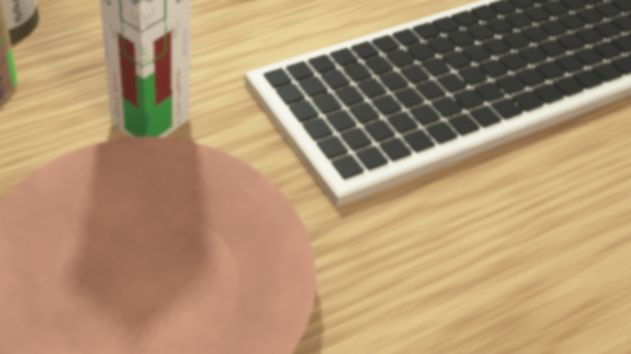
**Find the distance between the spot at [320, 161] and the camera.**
~536 mm.

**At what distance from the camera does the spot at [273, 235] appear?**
~489 mm.

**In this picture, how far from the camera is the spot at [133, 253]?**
~481 mm.

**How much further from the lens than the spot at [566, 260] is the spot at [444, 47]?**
~99 mm.

